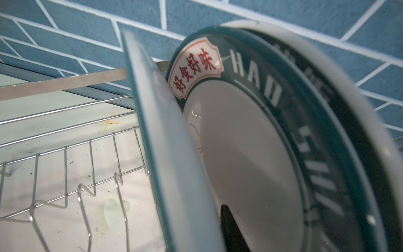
* **the point at (80, 57) distance from viewpoint:** 231 millimetres
* **camera-nearest of the point at (113, 242) and the point at (202, 16):** the point at (202, 16)
* **the point at (138, 201) depth value:** 202 millimetres
* **measured depth of the point at (51, 177):** 196 millimetres
* **the point at (70, 36) z distance from camera:** 201 millimetres
* **range to the point at (75, 163):** 209 millimetres
* **3D dist the point at (70, 36) to the point at (113, 242):** 269 millimetres
